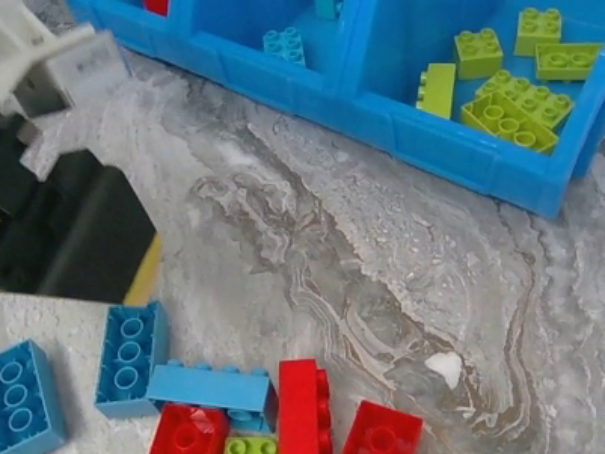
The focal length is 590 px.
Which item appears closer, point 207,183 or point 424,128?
point 424,128

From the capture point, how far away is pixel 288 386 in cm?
29.2

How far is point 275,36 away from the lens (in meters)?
0.50

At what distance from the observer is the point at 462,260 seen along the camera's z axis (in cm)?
36.5

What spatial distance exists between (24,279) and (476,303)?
0.24m

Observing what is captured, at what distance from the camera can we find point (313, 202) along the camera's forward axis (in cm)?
41.1

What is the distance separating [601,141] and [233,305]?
254 millimetres

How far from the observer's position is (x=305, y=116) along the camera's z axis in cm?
43.2

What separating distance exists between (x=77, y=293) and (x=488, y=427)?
0.691ft

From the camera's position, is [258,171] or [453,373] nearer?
[453,373]

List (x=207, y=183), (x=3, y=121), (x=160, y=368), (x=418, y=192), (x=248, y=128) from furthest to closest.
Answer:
(x=248, y=128), (x=207, y=183), (x=418, y=192), (x=160, y=368), (x=3, y=121)

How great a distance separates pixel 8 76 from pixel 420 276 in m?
0.24

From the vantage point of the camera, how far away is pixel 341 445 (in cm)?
30.0

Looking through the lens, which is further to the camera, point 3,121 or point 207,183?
point 207,183

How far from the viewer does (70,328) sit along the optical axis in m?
0.37

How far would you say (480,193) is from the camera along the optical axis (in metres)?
0.37

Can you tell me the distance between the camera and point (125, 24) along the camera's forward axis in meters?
0.51

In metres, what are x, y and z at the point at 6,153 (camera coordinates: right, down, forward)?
(-0.107, -0.027, 0.214)

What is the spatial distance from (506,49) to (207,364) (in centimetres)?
34.5

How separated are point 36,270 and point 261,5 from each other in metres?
0.36

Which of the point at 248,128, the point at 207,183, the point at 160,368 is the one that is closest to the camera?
the point at 160,368

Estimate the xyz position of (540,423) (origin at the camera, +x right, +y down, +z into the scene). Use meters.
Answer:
(0.122, 0.100, 0.295)

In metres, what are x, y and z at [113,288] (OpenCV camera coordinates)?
(-0.077, 0.025, 0.239)
